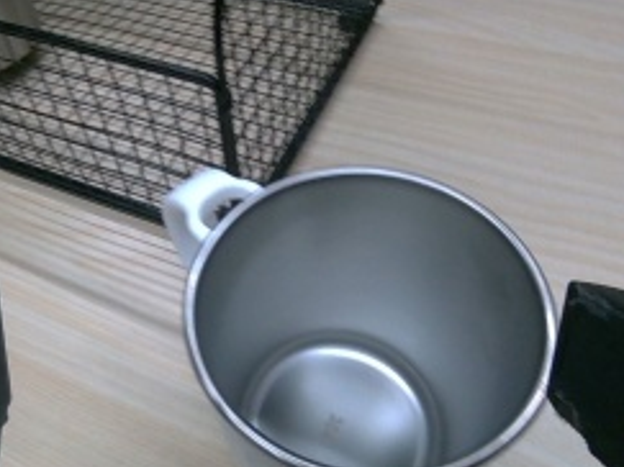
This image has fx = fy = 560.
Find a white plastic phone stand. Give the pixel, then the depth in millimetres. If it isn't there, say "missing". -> missing
Locate a steel mug with one point. If it isn't there, say "missing". -> (371, 357)
I'm checking: the spot at (335, 342) further than 440 mm from the camera? -> no
closer one? the spot at (504, 80) / the spot at (68, 257) -> the spot at (68, 257)
